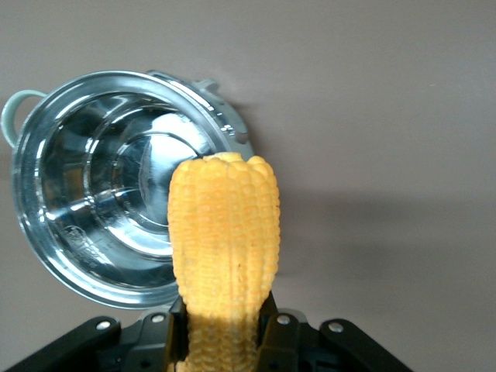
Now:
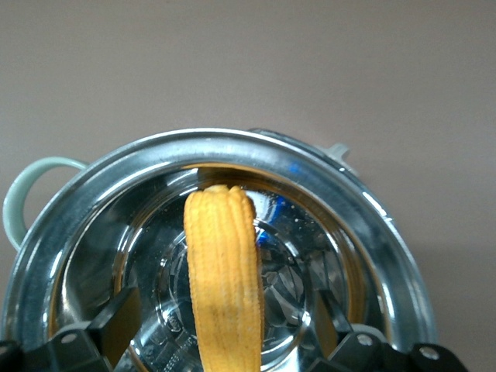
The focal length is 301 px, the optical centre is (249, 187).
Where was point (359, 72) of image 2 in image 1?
[255, 21]
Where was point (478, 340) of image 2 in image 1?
[329, 215]
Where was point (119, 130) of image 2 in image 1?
[80, 70]
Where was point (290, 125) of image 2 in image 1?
[204, 64]
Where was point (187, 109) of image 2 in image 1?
[128, 53]
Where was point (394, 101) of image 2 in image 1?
[279, 45]
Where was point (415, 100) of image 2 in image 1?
[295, 44]
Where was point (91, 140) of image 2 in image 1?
[60, 78]
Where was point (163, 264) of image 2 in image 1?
[115, 165]
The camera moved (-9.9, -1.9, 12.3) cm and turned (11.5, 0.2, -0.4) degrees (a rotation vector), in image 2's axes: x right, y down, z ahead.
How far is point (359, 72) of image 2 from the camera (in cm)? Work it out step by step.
Match in image 1: (255, 21)
Lens distortion: small
Corrected for the turn = (255, 21) rotated by (-11.5, -0.2, 0.4) degrees = (254, 93)
Disparity in x = 254 - 359 = -105 px
Pixels from centre = 254 - 249 = 5 px
Depth = (focal length * move right - pixels from centre * move ahead) / disparity = (301 * (-9.9) - 5 * 12.3) / (-105) = (-2979.9 - 61.5) / (-105) = -3041.4 / (-105) = 29.0 cm
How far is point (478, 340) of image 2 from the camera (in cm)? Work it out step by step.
Match in image 1: (329, 215)
Lens distortion: small
Corrected for the turn = (329, 215) rotated by (-11.5, -0.2, 0.4) degrees = (331, 278)
Disparity in x = 331 - 478 = -147 px
Pixels from centre = 331 - 249 = 82 px
Depth = (focal length * move right - pixels from centre * move ahead) / disparity = (301 * (-9.9) - 82 * 12.3) / (-147) = (-2979.9 - 1008.6) / (-147) = -3988.5 / (-147) = 27.1 cm
